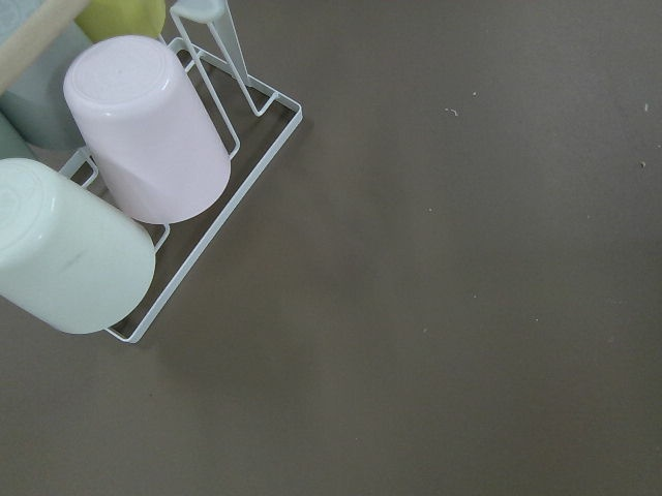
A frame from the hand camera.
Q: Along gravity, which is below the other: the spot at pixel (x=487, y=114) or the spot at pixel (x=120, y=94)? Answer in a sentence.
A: Of the spot at pixel (x=487, y=114) and the spot at pixel (x=120, y=94), the spot at pixel (x=487, y=114) is lower.
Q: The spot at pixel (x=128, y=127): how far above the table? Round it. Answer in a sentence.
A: Measured up from the table, the spot at pixel (x=128, y=127) is at 0.15 metres.
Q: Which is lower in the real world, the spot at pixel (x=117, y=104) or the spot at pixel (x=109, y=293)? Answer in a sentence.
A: Of the spot at pixel (x=117, y=104) and the spot at pixel (x=109, y=293), the spot at pixel (x=109, y=293) is lower.
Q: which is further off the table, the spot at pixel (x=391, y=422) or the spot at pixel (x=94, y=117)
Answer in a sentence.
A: The one that's higher is the spot at pixel (x=94, y=117).
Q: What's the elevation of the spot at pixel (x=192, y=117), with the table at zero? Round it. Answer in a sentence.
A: The spot at pixel (x=192, y=117) is 0.13 metres above the table.
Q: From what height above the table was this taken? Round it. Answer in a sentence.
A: The lens's height over the table is 0.35 metres.
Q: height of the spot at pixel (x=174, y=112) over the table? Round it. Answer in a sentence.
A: Relative to the table, the height of the spot at pixel (x=174, y=112) is 0.15 metres.
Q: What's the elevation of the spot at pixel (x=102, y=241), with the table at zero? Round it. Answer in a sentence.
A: Relative to the table, the height of the spot at pixel (x=102, y=241) is 0.13 metres.
